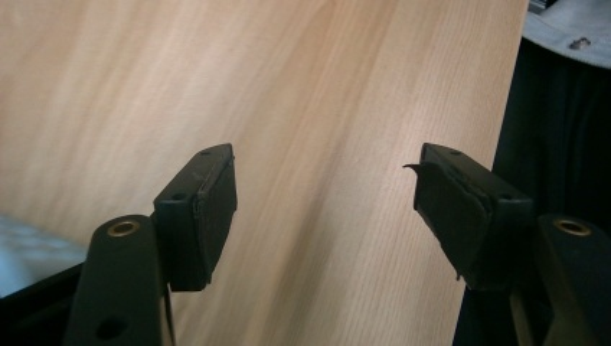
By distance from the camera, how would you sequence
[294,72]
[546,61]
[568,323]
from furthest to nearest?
1. [546,61]
2. [294,72]
3. [568,323]

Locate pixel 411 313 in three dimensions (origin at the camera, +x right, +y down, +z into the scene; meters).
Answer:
(0.052, 0.068, 0.150)

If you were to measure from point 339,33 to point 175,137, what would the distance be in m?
0.112

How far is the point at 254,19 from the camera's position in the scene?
0.183 metres

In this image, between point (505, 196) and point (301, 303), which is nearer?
point (505, 196)

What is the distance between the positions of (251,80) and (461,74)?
12.4 cm

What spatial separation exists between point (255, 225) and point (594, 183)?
19.5 centimetres

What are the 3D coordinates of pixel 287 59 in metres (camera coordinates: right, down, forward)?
(-0.009, -0.064, 0.178)

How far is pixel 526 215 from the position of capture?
69 millimetres

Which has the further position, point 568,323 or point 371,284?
point 371,284

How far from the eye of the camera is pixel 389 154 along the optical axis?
0.169m

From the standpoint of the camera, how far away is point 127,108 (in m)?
0.164

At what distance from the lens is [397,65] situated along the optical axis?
0.183 meters

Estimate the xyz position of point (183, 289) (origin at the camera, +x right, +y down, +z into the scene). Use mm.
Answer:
(-30, 29, 77)

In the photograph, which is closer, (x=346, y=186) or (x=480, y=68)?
(x=346, y=186)

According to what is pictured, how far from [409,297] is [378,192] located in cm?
5.3

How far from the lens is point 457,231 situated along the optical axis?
0.264 feet

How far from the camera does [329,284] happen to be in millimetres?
150

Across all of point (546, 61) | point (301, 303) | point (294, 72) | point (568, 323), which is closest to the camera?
point (568, 323)

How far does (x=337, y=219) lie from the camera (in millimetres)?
158

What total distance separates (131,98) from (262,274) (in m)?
0.115

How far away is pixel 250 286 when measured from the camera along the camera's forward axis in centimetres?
14.6

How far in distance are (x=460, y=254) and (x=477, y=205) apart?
0.57 inches
